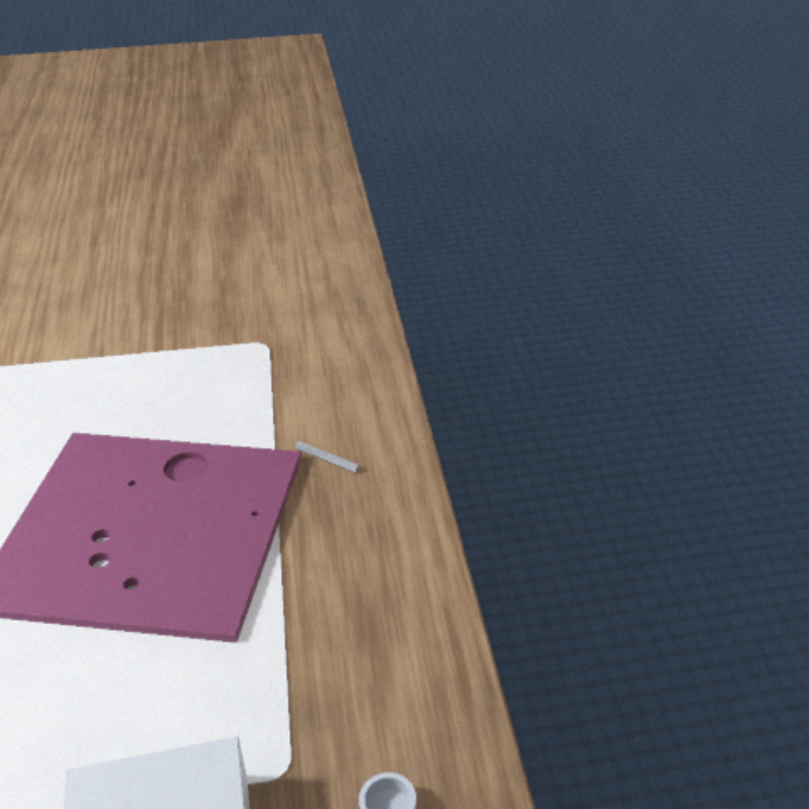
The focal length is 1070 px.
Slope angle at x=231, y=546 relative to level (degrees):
0
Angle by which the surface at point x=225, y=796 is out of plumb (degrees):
90
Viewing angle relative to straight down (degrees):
51
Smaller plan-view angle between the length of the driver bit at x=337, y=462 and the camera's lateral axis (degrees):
32
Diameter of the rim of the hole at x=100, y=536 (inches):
0.5
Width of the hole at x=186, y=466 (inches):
1.4
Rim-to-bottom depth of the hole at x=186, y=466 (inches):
0.3
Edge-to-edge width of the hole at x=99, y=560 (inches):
0.6
